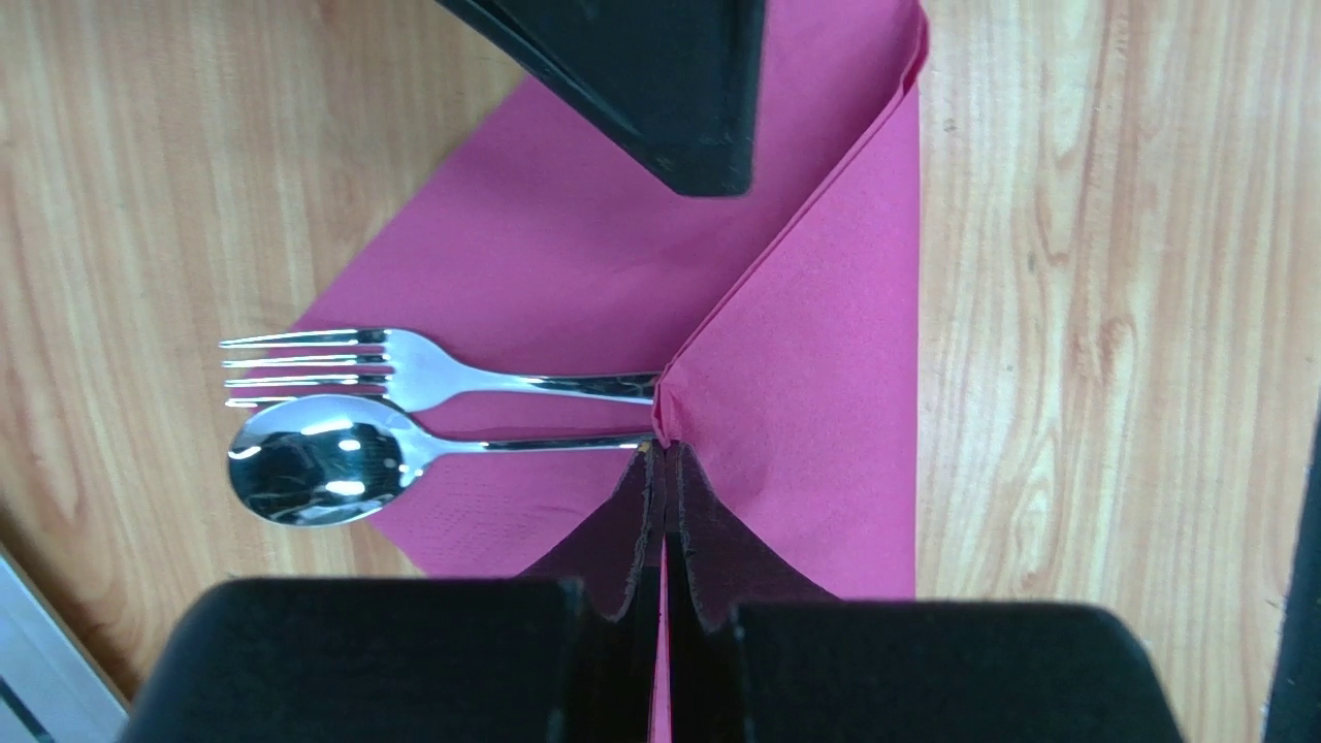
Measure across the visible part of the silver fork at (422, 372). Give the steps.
Real span ≈ 12.1 cm
Endpoints: (219, 346), (650, 402)
Span in pixels = √((650 - 219)² + (402 - 346)²) = 435 px
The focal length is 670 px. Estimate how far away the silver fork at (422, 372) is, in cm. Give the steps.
Distance from the camera = focal length × real span / span in pixels = 670 × 12.1 / 435 = 18.6 cm
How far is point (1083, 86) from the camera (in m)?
0.166
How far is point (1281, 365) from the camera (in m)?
0.179
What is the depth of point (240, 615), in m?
0.032
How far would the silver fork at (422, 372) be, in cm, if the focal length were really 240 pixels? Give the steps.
Distance from the camera = focal length × real span / span in pixels = 240 × 12.1 / 435 = 6.7 cm
